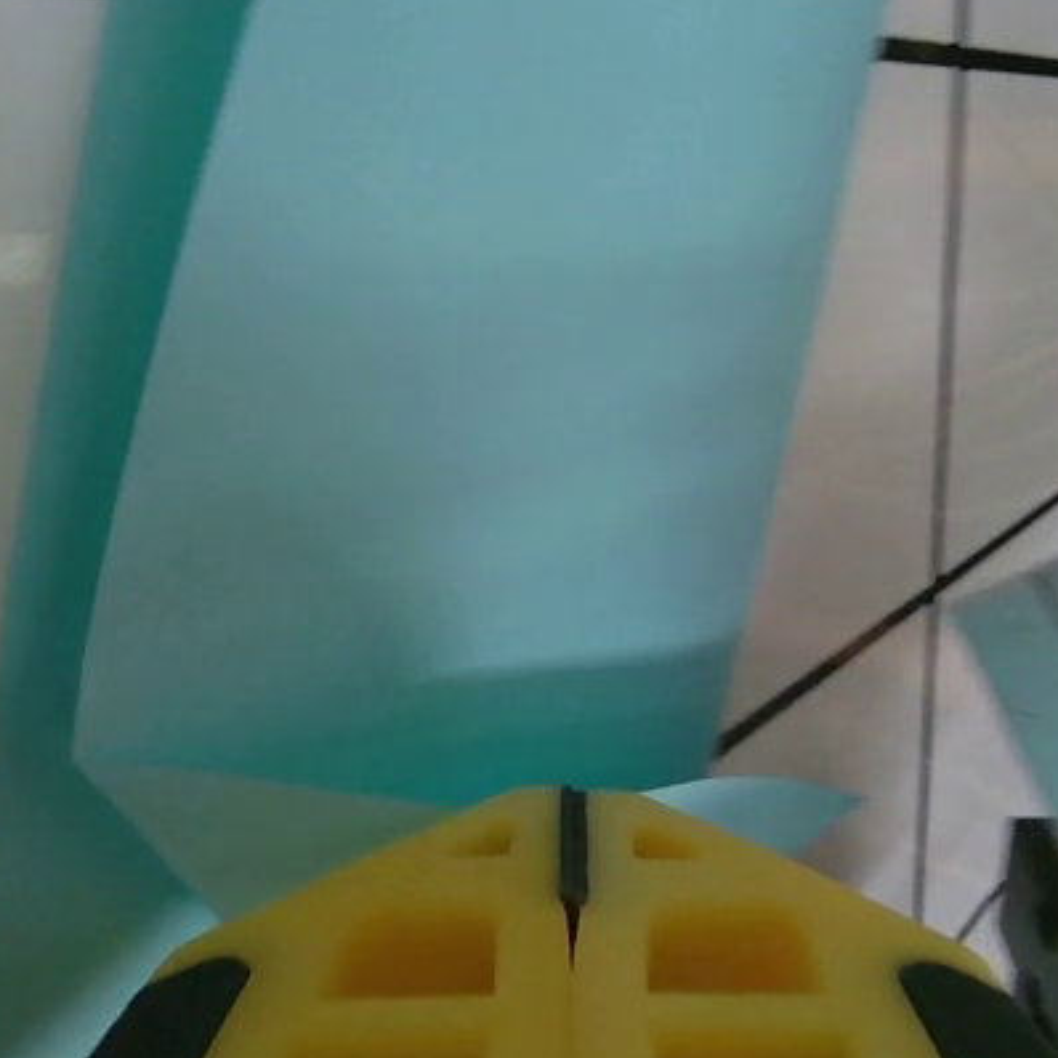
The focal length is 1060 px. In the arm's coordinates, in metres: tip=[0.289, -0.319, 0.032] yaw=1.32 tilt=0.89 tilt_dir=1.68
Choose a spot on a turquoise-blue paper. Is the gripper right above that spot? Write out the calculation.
Turquoise-blue paper: at (477, 110)
Where the gripper would land: (396, 760)
Offset right in the picture ≈ 0.011 m
Offset up in the picture ≈ 0.066 m
Picture right, in the arm's axes = (cos(yaw), sin(yaw)) = (cos(1.32), sin(1.32)) = (0.248, 0.969)
Picture up, in the arm's axes = (-sin(yaw), cos(yaw)) = (-0.969, 0.248)
Move = offset right × picture right + offset up × picture up = 0.011 × (0.248, 0.969) + 0.066 × (-0.969, 0.248) = (-0.061, 0.027) m
New position = tip + move = (0.289, -0.319) + (-0.061, 0.027) = (0.228, -0.292) m
Length of the move = √((-0.061)² + 0.027²) = 0.067 m
Lined up (within 0.02 m)? 0.067 ≥ 0.02, so no
